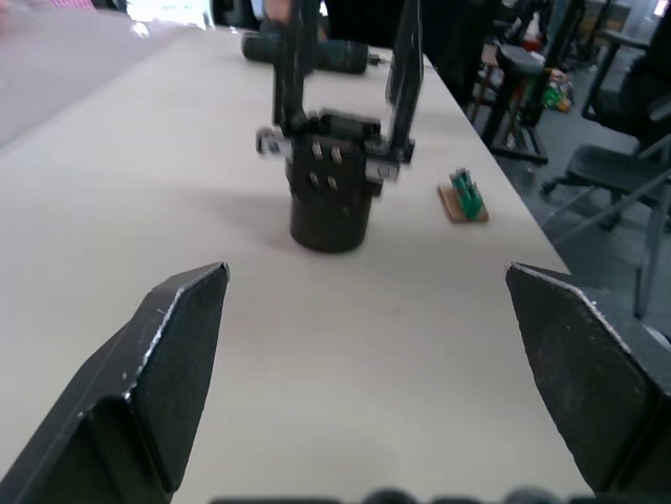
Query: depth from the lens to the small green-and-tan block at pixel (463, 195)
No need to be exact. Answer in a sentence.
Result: The range from the camera to the small green-and-tan block at pixel (463, 195) is 12 in.
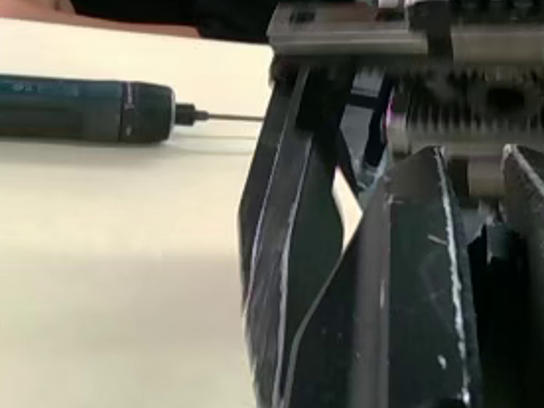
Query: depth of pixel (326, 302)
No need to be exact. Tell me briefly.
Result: The range from the camera to pixel (326, 302) is 3 in.
